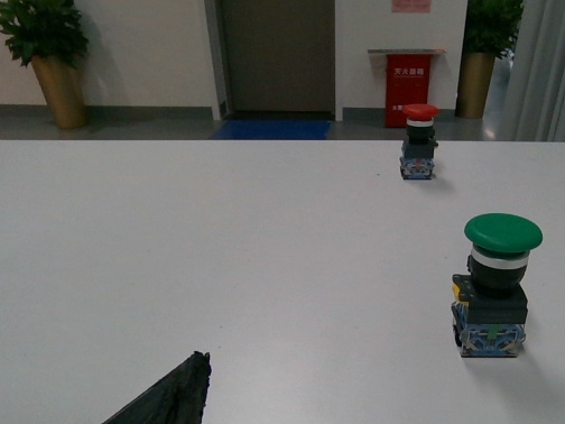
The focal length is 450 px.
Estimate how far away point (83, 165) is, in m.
0.54
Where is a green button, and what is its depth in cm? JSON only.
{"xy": [497, 232], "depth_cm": 21.7}
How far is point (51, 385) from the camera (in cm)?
23.6
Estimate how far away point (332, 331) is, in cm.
27.4
